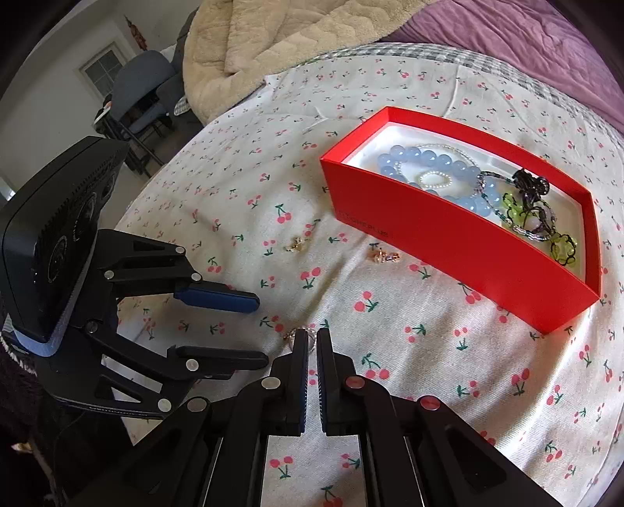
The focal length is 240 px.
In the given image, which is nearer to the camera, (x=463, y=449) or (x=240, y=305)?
(x=463, y=449)

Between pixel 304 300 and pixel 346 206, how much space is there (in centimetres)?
7.1

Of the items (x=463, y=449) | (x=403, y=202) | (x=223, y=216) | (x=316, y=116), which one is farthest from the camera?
(x=316, y=116)

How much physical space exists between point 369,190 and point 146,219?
36.6 cm

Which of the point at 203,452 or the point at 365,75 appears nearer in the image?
the point at 203,452

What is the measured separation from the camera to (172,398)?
0.091 m

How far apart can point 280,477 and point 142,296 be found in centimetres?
21.3

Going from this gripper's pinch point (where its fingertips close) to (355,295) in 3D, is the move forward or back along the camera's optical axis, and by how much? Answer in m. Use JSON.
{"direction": "forward", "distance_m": 0.021}

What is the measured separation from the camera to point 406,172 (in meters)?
0.140

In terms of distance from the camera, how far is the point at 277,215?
0.198 meters

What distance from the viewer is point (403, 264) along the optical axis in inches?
5.90

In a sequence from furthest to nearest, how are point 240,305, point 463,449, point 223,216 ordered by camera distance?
point 223,216 > point 240,305 > point 463,449

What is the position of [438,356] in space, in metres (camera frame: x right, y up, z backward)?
(0.070, -0.046, -0.117)

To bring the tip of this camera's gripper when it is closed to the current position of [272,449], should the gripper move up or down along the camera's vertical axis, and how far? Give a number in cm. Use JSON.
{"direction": "down", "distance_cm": 6.9}

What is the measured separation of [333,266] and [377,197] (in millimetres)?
56

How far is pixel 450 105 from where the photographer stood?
212 mm

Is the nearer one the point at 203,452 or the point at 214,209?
the point at 203,452

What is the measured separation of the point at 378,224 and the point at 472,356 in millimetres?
102

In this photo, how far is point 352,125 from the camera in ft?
0.752

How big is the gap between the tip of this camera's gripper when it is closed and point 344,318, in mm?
27

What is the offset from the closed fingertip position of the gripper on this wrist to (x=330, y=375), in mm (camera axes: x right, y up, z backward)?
(5, -1, 45)

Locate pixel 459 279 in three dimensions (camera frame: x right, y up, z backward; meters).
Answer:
(0.092, -0.003, -0.131)

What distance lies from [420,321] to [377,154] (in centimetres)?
11.8

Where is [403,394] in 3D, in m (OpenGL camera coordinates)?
(0.051, -0.067, -0.116)

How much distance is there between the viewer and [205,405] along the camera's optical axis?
0.066m

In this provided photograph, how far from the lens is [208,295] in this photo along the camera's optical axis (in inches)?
5.85

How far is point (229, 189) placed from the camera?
0.232 m
